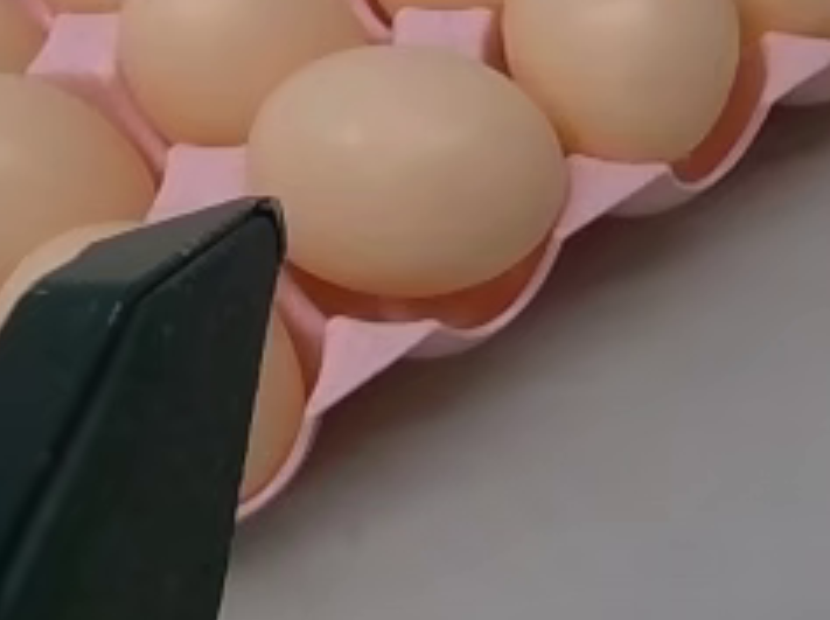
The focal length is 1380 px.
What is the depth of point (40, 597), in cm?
6.2
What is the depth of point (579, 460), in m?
0.220
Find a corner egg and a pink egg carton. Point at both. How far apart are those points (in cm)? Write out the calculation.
Corner egg: pixel (621, 33), depth ≈ 21.3 cm
Pink egg carton: pixel (348, 338), depth ≈ 19.7 cm
Difference across the image ≈ 6.0 cm
Depth difference = 21.3 − 19.7 = 1.6 cm
Distance = √(difference across the image² + depth difference²) = √(6.0² + 1.6²) = 6.2 cm
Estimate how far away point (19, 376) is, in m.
0.071
